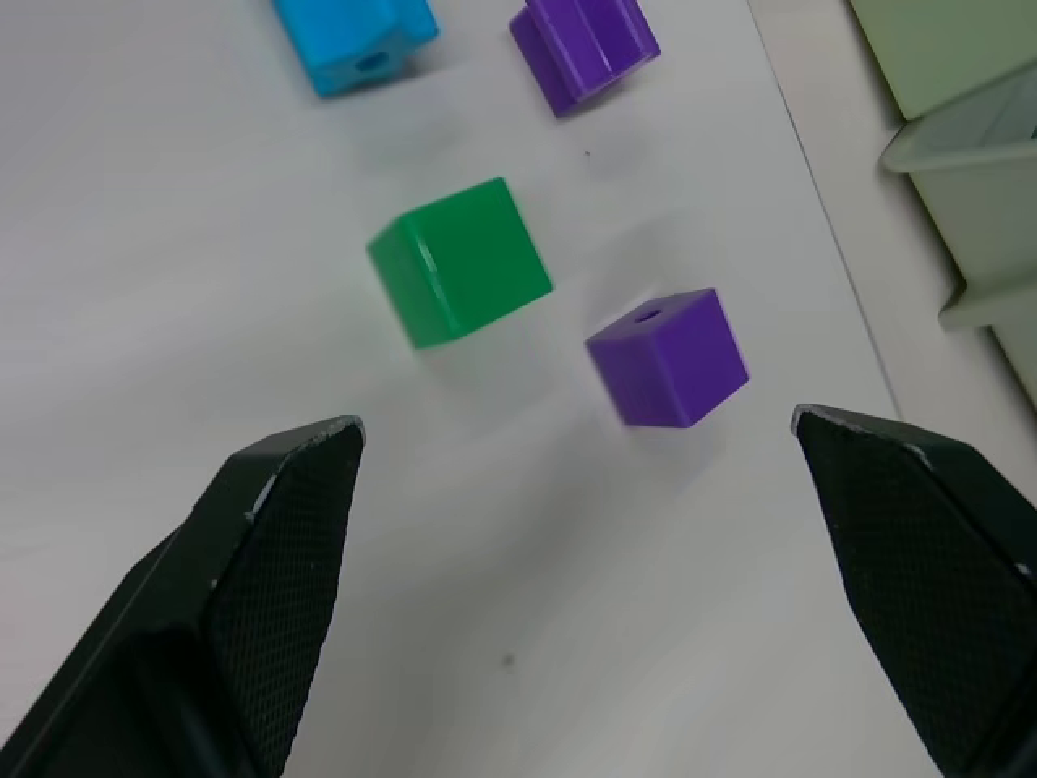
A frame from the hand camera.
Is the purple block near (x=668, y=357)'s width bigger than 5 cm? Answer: No
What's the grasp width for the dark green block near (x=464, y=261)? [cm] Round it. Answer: About 4 cm.
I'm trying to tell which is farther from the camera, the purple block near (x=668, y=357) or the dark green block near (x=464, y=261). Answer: That's the purple block.
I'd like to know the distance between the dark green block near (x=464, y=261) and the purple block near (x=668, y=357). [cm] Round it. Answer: That's roughly 6 cm.
